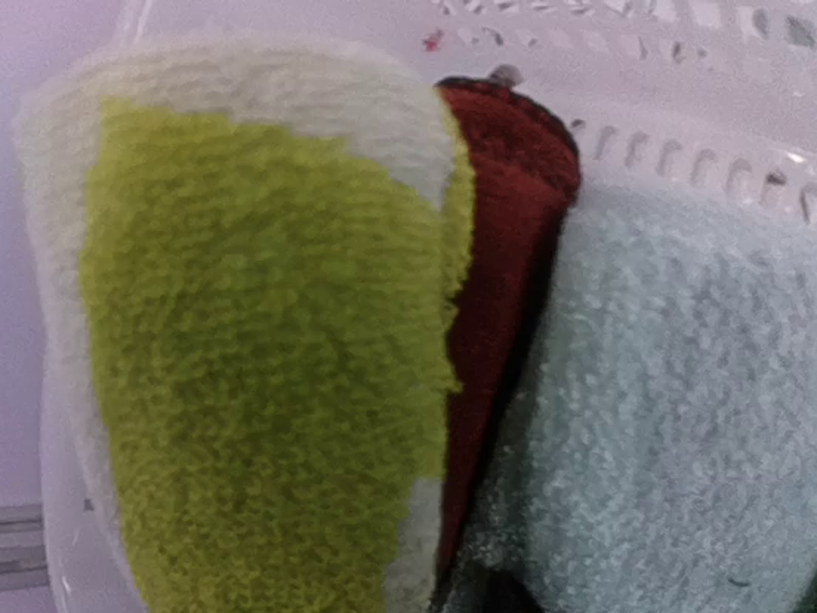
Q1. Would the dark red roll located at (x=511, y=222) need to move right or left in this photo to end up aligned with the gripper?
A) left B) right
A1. A)

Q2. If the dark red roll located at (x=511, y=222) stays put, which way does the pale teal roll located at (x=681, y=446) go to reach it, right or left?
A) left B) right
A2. A)

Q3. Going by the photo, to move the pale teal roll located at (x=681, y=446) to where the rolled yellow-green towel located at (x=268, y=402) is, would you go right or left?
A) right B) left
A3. B)

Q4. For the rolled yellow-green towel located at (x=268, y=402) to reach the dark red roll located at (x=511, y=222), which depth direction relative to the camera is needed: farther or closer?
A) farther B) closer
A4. A)

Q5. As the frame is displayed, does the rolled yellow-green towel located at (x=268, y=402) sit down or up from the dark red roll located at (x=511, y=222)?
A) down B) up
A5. A)

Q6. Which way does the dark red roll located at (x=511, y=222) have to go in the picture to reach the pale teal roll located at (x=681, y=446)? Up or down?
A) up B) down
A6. B)

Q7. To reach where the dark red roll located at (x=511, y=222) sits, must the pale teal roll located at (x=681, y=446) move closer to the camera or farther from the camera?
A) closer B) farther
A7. B)

